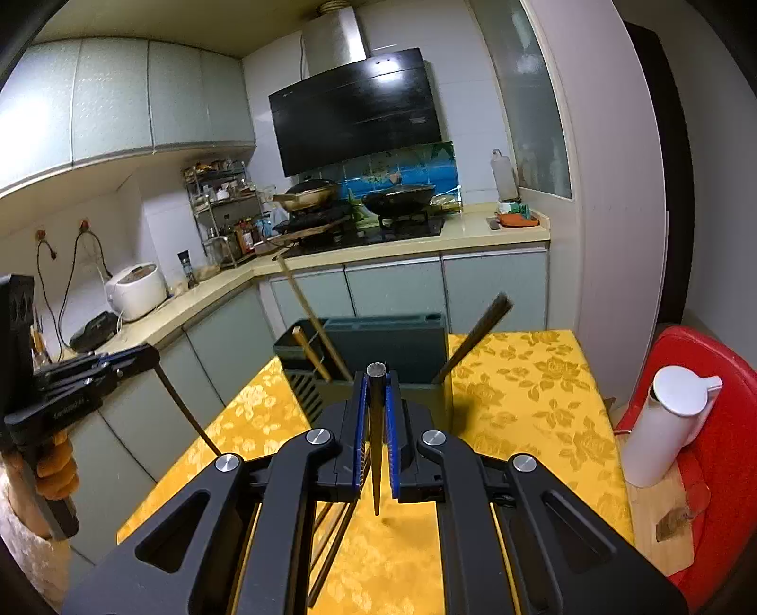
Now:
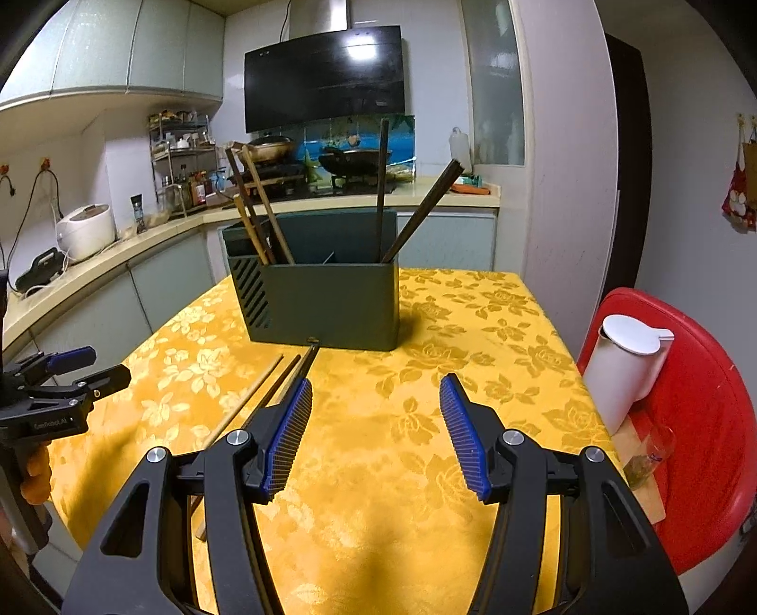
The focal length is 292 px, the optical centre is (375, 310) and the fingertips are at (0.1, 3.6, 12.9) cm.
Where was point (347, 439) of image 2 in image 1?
[402, 541]
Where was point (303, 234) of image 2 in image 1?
[354, 343]
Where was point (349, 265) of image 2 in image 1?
[401, 386]
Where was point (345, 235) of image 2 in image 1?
[395, 347]
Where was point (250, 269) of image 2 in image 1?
[306, 383]
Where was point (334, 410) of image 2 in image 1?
[392, 513]
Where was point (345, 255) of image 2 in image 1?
[397, 364]
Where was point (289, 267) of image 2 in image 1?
[344, 385]
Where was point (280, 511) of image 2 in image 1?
[345, 596]
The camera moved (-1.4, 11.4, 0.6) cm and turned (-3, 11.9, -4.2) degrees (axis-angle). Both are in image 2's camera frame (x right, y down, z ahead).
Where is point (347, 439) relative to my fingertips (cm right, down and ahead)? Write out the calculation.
Same point in image 1: (402, 541)
Lens distortion: too large to triangulate
Estimated depth: about 24.1 cm
Right of the camera: about -2.5 cm
Down from the camera: about 11.4 cm
Offset = (right, down, depth) - fingertips = (-2.5, 11.4, 24.1) - (0.1, 3.6, 12.9) = (-2.6, 7.8, 11.2) cm
Between the fingers? no
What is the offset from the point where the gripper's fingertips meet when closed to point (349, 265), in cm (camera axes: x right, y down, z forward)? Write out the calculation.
Same point in image 1: (401, 386)
Lens distortion: small
With the camera's turn undone = (401, 386) rotated by (3, -11.9, 4.2) degrees = (335, 370)
Shift in y = 370 - 265 = 105 px
Pixels from centre = 370 - 310 = 60 px
Depth = (focal length * move down - pixels from centre * move ahead) / shift = (292 * 11.4 - 60 * 0.6) / 105 = (3328.8 - 36) / 105 = 3292.8 / 105 = 31.4 cm
Right of the camera = (x - centre x) * depth / focal length = (349 - 375) * 31.4 / 292 = -2.8 cm
Down from the camera = (y - centre y) * depth / focal length = (265 - 310) * 31.4 / 292 = -4.8 cm
Offset = (right, down, depth) - fingertips = (-2.8, -4.8, 31.4) - (0.1, 3.6, 12.9) = (-2.9, -8.4, 18.5) cm
Between the fingers? no
